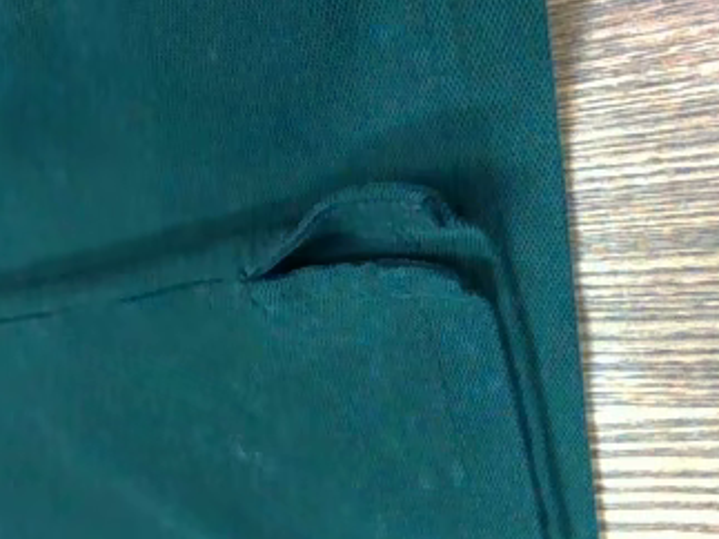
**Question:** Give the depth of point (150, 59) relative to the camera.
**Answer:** Approx. 15.8 centimetres

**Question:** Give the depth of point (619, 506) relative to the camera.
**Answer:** Approx. 15.2 centimetres

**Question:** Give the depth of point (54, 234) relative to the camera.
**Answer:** Approx. 18.9 centimetres

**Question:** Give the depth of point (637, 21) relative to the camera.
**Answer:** Approx. 11.9 centimetres

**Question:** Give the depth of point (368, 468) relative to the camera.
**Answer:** Approx. 17.4 centimetres

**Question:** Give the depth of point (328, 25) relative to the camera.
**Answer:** Approx. 14.0 centimetres

